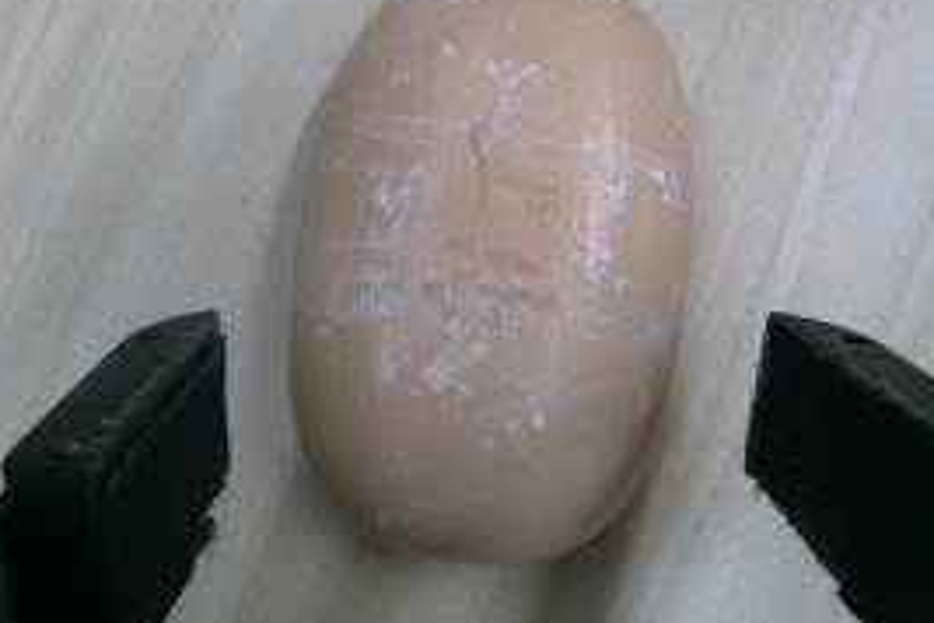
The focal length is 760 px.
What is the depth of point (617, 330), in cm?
10.6
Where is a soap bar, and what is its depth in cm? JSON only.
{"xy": [487, 250], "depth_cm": 10.6}
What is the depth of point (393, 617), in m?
0.127
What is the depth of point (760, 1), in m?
0.137
